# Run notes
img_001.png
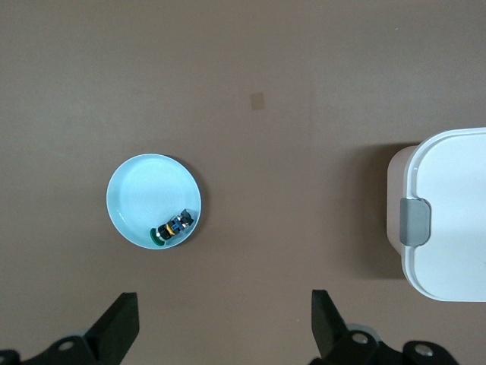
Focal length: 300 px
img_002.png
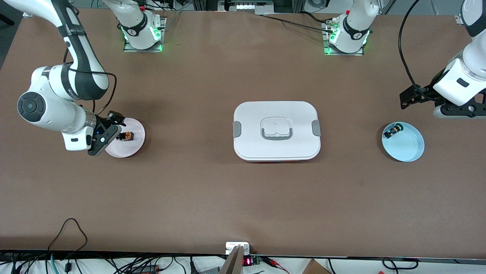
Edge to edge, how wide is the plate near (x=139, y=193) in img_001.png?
That'd be about 18.5 cm.

